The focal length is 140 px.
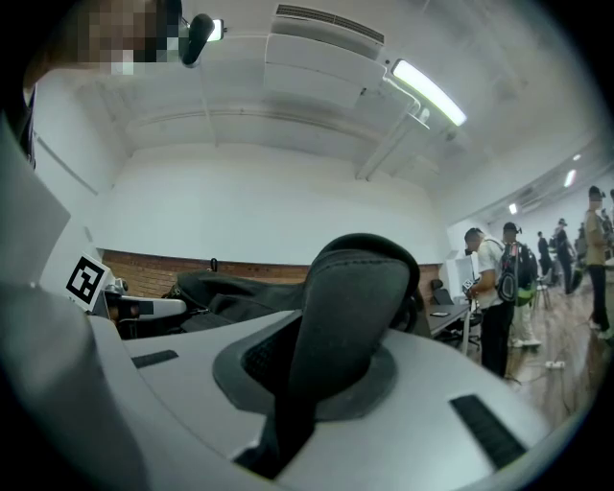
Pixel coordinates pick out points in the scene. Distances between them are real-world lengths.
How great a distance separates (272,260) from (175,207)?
1261 mm

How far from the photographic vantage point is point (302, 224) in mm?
1556

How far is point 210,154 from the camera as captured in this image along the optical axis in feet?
4.881

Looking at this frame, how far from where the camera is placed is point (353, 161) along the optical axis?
2.028 metres

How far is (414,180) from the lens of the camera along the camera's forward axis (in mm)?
2288

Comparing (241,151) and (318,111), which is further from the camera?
(241,151)

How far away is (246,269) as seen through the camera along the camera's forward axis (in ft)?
4.659

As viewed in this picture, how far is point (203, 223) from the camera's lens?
129.3 centimetres

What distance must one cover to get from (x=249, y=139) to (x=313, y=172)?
96.1cm

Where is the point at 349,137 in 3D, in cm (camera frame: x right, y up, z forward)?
(55.5, 140.0, 162.7)

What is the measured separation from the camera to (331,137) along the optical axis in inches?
64.64

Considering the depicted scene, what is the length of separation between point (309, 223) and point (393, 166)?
181.0 centimetres

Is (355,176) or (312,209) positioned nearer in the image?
(312,209)

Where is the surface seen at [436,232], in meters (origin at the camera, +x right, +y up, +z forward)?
(2.413, 0.200, 2.171)

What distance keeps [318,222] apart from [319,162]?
0.935 meters

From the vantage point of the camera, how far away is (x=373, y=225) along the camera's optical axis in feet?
5.899

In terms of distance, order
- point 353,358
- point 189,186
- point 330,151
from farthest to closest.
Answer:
point 330,151, point 189,186, point 353,358

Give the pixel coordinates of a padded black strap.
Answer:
[344,316]
